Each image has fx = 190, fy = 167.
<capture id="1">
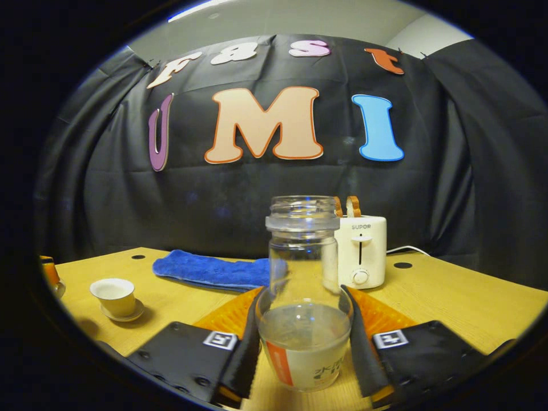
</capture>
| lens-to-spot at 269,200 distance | 576 mm |
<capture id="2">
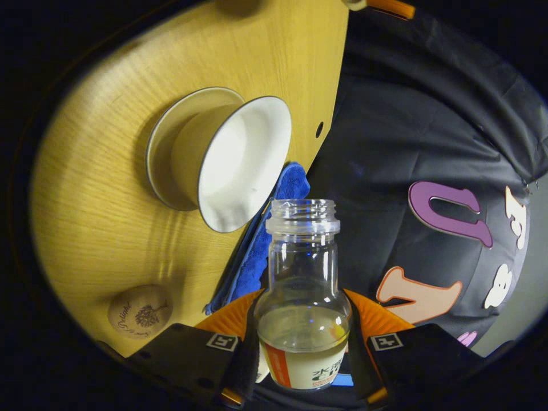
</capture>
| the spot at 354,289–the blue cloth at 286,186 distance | 383 mm |
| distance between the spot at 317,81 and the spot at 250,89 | 241 mm |
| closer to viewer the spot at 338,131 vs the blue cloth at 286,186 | the blue cloth at 286,186 |
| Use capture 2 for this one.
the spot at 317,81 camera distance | 309 mm |
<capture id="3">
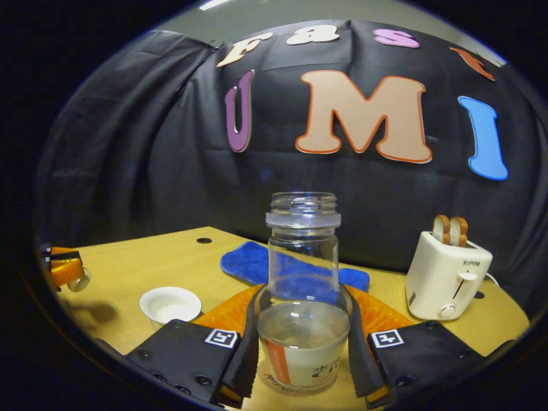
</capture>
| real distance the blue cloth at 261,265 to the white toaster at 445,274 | 397 mm |
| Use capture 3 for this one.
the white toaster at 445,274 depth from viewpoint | 180 mm |
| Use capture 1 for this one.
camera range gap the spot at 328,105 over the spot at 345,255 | 214 mm |
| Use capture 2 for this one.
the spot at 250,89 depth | 171 mm |
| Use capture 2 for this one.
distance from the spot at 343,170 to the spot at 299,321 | 519 mm |
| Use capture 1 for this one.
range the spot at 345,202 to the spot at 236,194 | 351 mm |
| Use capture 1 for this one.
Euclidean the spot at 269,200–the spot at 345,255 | 324 mm |
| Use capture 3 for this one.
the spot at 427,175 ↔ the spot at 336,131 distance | 295 mm |
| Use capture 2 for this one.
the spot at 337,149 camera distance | 522 mm |
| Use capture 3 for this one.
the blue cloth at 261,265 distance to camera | 422 mm |
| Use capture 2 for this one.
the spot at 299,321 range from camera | 81 mm |
